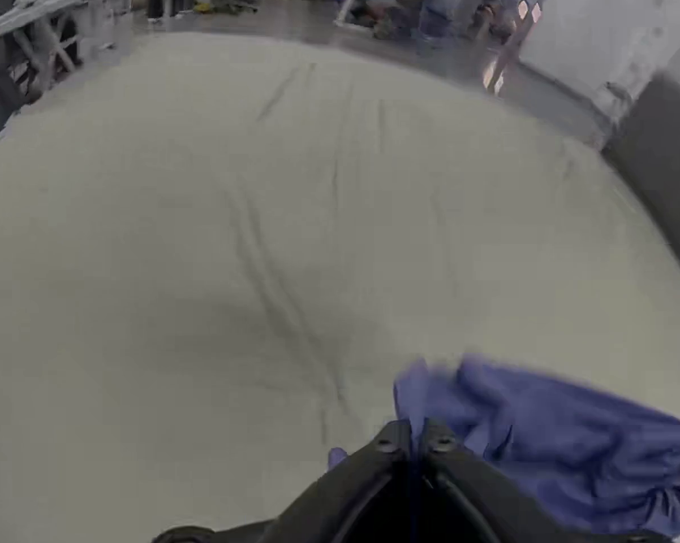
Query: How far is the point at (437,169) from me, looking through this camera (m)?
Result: Around 0.554 m
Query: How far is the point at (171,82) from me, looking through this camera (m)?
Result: Around 0.590 m
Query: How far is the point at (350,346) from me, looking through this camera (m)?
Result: Around 0.322 m
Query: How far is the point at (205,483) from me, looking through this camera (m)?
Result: Around 0.220 m
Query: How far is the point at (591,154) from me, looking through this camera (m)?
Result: Around 0.972 m
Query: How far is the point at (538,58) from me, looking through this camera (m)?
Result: Around 4.999 m
